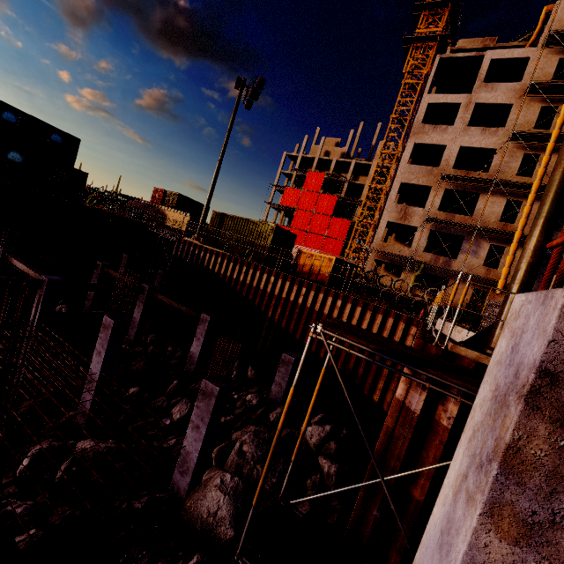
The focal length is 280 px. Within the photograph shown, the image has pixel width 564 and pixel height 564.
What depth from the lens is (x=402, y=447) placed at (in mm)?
5062

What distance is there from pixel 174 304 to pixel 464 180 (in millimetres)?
26125

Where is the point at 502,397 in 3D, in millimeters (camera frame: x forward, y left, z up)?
(1157, -906, -472)

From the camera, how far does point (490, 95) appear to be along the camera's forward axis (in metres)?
25.3

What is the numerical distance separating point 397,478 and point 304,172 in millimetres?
60504

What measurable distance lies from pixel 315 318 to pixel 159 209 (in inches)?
1333

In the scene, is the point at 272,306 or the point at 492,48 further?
the point at 492,48

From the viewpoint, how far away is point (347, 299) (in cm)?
1387

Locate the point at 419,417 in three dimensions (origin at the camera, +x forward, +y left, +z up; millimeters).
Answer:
(5000, -2445, -2398)

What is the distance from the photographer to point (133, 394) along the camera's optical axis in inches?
490

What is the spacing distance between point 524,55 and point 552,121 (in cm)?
628

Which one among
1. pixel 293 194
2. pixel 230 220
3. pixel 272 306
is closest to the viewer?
pixel 272 306

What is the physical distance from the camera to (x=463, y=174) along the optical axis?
25.7 metres

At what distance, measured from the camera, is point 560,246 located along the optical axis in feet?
4.42

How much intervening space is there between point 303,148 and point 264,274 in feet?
174

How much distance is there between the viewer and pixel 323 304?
14383mm

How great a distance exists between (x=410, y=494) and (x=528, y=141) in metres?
30.2

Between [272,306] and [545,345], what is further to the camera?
[272,306]

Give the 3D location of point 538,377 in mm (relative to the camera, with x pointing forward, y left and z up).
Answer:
(962, -876, -326)

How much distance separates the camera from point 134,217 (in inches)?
1420

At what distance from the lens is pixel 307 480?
356 inches

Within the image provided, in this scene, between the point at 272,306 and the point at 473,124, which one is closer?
the point at 272,306

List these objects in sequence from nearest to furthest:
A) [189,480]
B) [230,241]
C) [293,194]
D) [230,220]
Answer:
1. [189,480]
2. [230,241]
3. [230,220]
4. [293,194]
